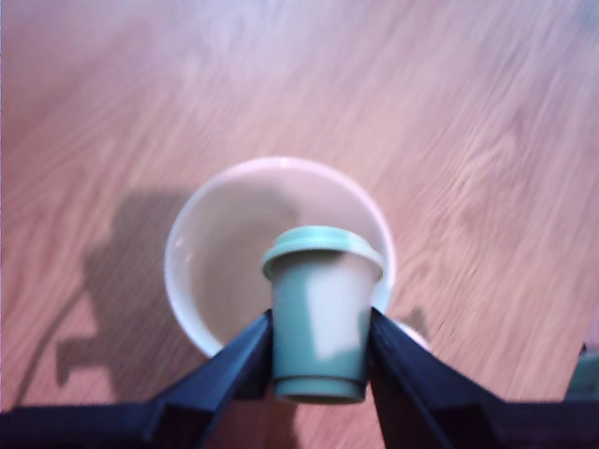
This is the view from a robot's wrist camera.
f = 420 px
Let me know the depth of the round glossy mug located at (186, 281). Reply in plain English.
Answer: The range from the camera to the round glossy mug located at (186, 281) is 15.3 centimetres.
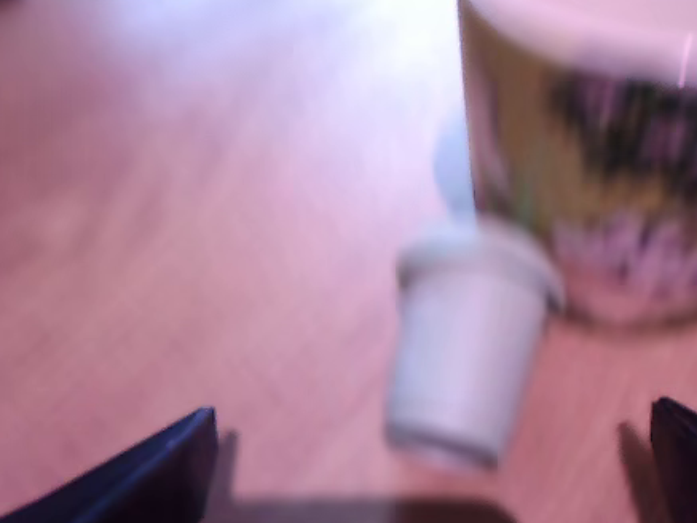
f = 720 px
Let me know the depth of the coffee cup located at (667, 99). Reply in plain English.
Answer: The range from the camera to the coffee cup located at (667, 99) is 10.8 centimetres.
